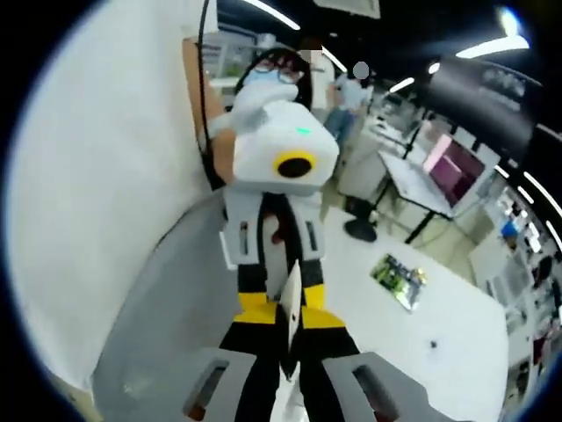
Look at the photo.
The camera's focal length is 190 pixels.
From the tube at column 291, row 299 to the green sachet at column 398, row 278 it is 0.428 m.
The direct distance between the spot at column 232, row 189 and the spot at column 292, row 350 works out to 0.123 m.
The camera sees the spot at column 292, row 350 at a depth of 0.082 m.
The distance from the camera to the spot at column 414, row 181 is 0.587 m.
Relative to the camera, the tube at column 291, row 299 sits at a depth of 0.094 m.
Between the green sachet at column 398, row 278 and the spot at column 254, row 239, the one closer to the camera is the spot at column 254, row 239.
